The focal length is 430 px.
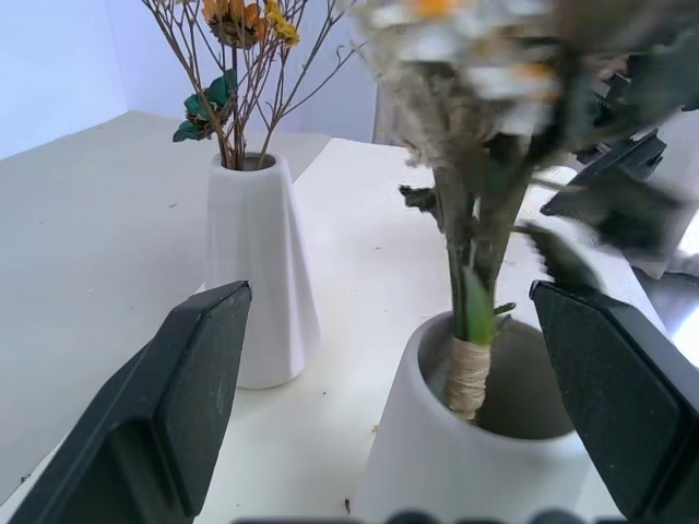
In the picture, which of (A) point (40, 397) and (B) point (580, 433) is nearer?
(B) point (580, 433)

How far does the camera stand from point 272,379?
0.284 m

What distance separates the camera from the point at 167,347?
0.226ft

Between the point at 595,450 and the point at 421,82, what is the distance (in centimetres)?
8.1

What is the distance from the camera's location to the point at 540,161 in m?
0.107

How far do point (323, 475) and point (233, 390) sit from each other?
0.174 metres

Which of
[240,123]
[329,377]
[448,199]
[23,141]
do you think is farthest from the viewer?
[23,141]

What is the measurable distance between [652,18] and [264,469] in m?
0.251

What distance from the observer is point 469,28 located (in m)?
0.087

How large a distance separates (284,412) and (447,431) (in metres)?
0.180

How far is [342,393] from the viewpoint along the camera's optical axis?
0.290 metres

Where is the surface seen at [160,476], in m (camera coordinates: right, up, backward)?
(-0.028, -0.031, -0.064)

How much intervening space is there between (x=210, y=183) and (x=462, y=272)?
0.158 meters

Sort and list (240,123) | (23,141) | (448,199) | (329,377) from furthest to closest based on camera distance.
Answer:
(23,141)
(329,377)
(240,123)
(448,199)

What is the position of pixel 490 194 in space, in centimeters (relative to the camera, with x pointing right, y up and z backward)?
(3.6, 1.9, -11.1)

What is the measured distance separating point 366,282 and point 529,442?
28.7 centimetres

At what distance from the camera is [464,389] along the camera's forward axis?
145 millimetres

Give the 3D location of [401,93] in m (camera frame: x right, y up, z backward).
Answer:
(0.012, 0.041, -0.100)

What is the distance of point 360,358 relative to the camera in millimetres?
317

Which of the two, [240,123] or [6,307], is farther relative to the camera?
[6,307]

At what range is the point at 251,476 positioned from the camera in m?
0.237

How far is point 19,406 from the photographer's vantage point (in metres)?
0.268

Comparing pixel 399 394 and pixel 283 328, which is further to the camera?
pixel 283 328
